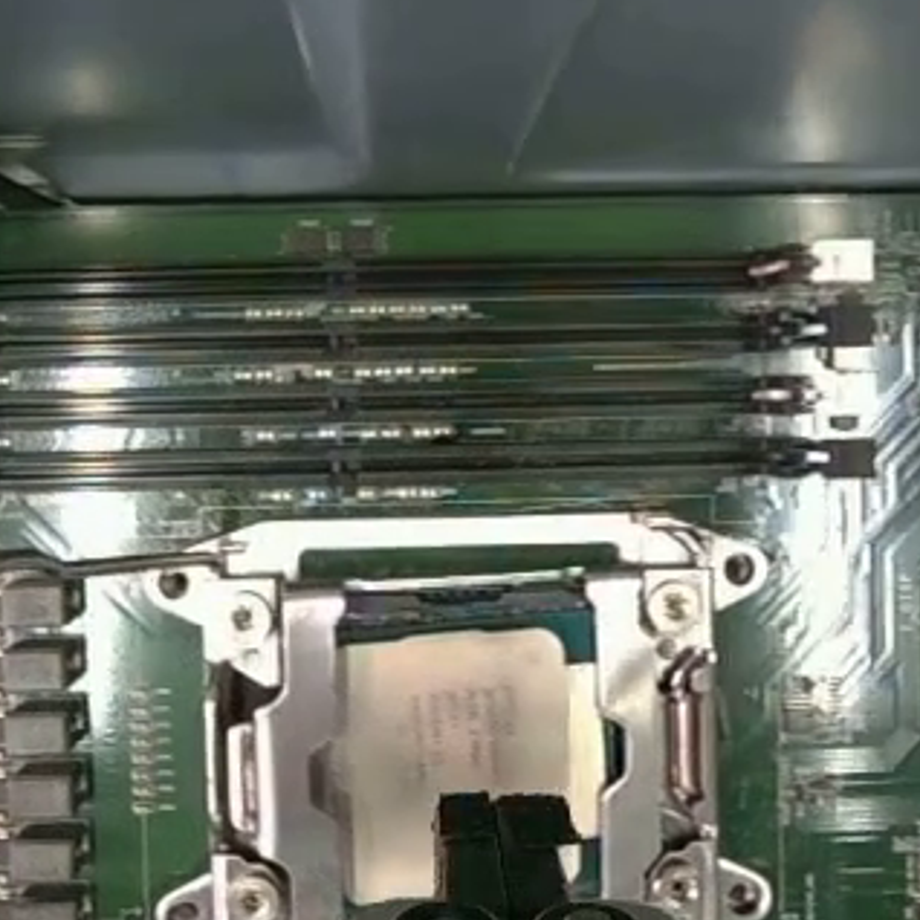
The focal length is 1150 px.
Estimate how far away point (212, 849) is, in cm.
18.6
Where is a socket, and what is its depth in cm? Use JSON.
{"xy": [273, 716], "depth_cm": 18.0}
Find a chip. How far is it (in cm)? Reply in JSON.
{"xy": [461, 707], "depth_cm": 18.4}
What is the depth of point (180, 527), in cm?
19.1
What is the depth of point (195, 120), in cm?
15.6
